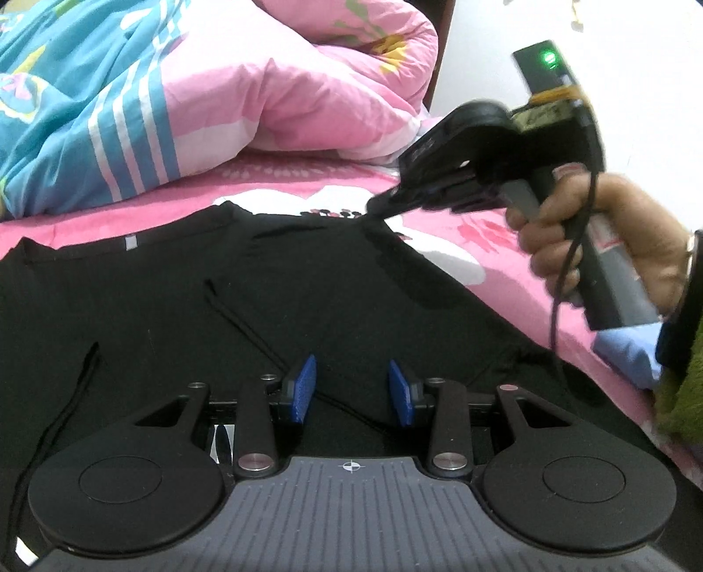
Q1. How far from the camera would you say the surface at x=447, y=423 is?
A1. Looks like 0.07 m.

Q2. Give me the depth of the surface at x=72, y=322.
A2. Somewhere near 0.13 m.

Q3. Give me the depth of the surface at x=610, y=407.
A3. 0.14 m from the camera.

Q4. camera-to-surface at x=543, y=218 minus camera-to-surface at x=555, y=463?
A4. Approximately 0.11 m.

